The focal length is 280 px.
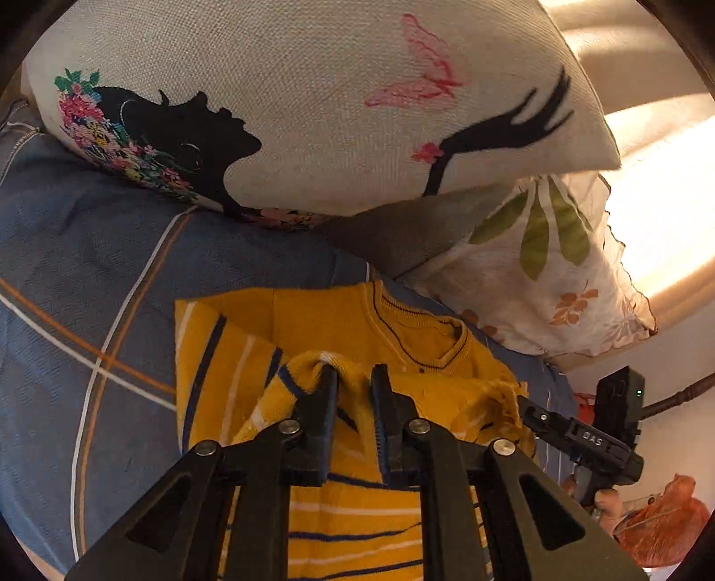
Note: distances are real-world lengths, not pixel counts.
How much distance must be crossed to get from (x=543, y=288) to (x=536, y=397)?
28.4 cm

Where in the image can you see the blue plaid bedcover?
(90, 268)

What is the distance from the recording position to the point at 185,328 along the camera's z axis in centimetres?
13.4

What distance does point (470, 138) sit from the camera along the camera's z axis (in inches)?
3.75

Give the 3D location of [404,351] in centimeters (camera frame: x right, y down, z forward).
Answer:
(4.3, 4.6, 24.3)

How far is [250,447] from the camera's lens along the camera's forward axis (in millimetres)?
67

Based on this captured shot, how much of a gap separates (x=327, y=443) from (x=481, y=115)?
0.128 metres

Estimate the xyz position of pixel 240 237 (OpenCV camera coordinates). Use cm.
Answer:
(-9.1, -5.0, 20.0)

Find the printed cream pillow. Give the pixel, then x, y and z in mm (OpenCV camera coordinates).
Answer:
(313, 90), at (-16, -77, 78)

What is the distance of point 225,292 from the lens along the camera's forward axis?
0.182m

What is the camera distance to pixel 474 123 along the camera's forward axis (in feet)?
0.284

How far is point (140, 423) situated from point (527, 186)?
1.051 ft

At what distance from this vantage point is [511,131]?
3.39 inches

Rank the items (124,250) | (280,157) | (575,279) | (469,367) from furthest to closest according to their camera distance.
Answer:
1. (469,367)
2. (575,279)
3. (124,250)
4. (280,157)

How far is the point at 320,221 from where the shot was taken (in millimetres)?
248

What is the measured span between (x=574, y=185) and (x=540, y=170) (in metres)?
0.088

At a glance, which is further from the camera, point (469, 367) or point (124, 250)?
point (469, 367)

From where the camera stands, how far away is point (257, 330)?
181 millimetres

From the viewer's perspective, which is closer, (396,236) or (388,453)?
(388,453)
